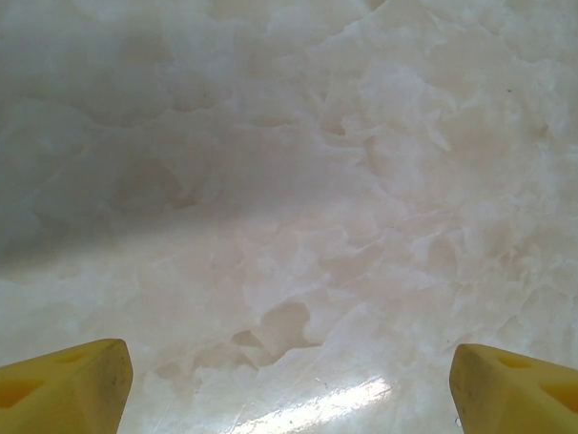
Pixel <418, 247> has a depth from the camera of 21.3cm.
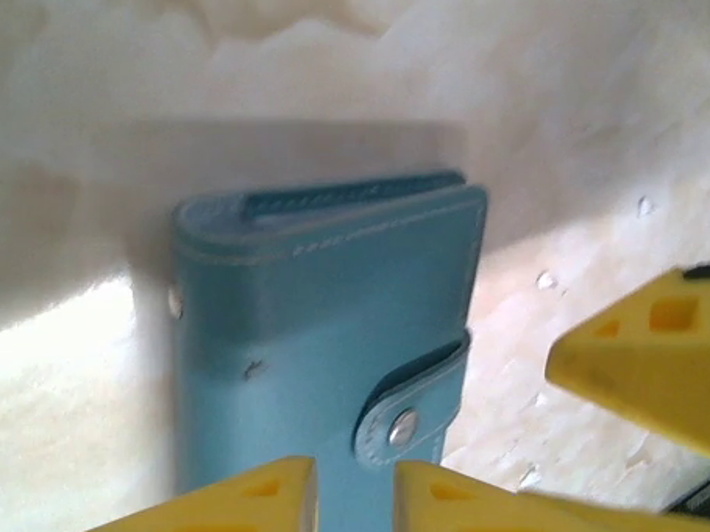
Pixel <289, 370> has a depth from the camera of 11.3cm.
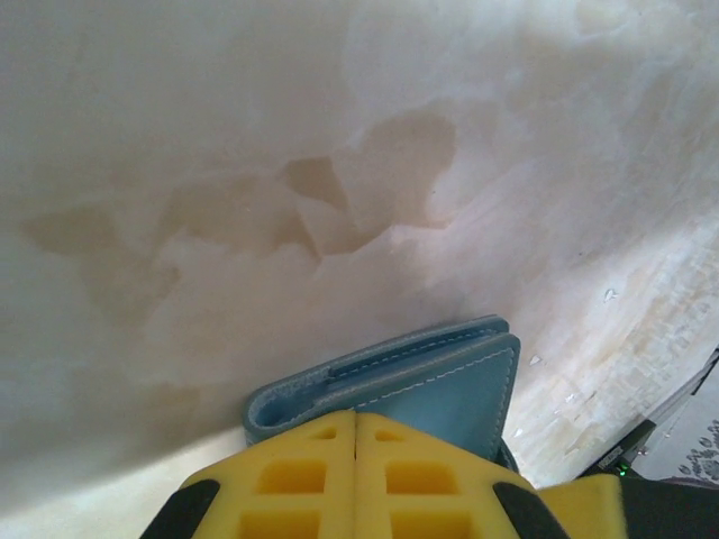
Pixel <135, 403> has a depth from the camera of 7.6cm.
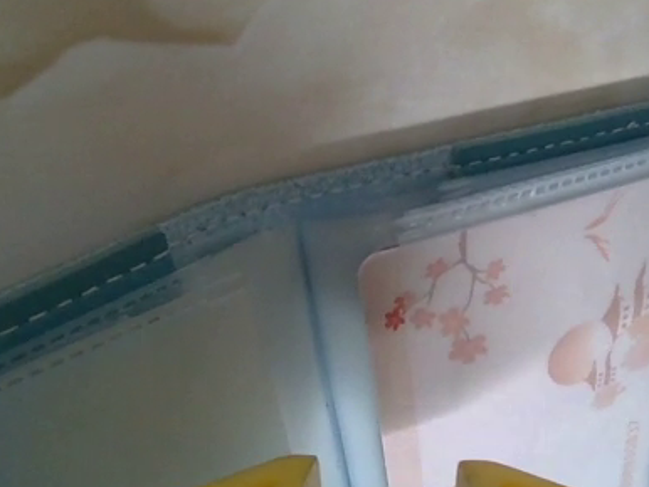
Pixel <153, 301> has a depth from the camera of 9.3cm.
